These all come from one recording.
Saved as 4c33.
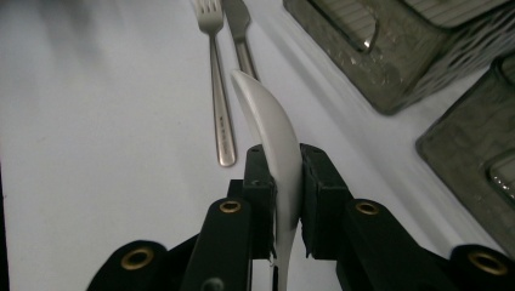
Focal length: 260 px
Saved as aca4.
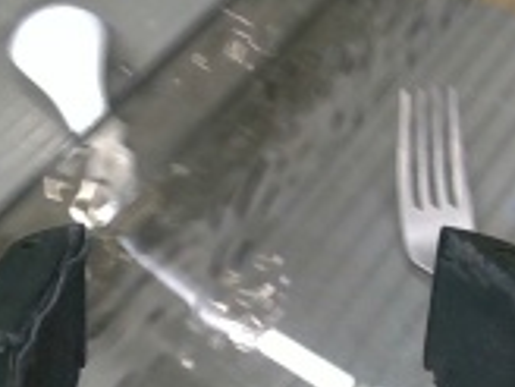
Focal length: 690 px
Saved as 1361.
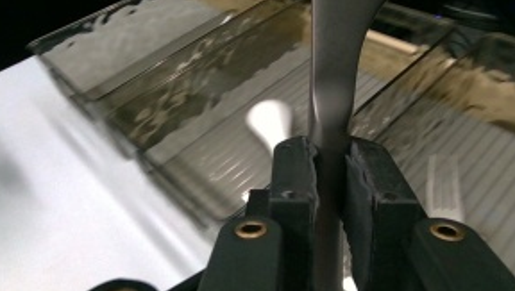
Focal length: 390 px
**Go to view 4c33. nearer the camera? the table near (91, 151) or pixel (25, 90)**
the table near (91, 151)

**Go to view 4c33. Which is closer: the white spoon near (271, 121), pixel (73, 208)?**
the white spoon near (271, 121)

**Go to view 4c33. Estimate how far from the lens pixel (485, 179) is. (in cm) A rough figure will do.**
14 centimetres

